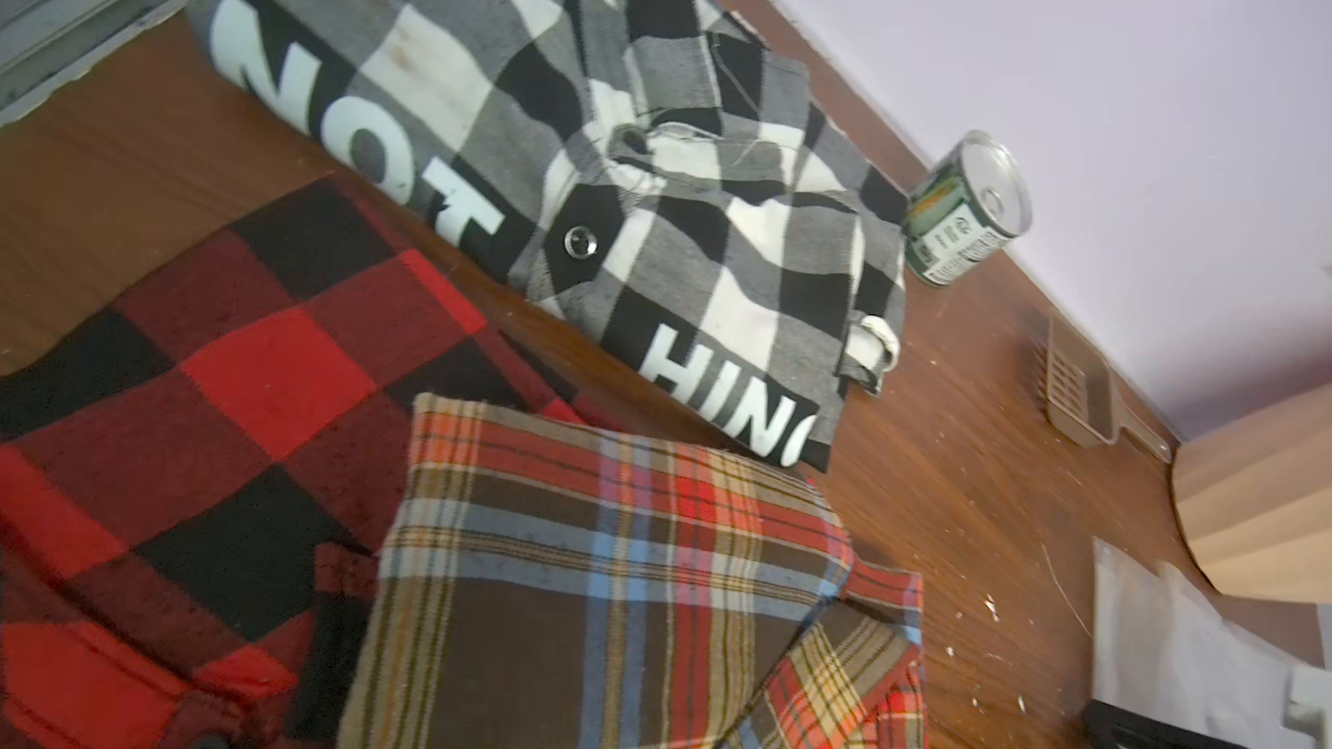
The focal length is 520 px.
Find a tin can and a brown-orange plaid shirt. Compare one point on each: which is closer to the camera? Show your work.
Tin can: pixel (967, 205), depth ≈ 33.3 cm
Brown-orange plaid shirt: pixel (639, 633), depth ≈ 17.3 cm
Compare the depths: 17.3 < 33.3
Closer: brown-orange plaid shirt
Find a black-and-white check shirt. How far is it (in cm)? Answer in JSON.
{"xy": [597, 135], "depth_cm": 24.0}
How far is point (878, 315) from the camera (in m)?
0.296
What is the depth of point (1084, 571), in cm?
40.0
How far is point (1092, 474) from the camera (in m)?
0.441
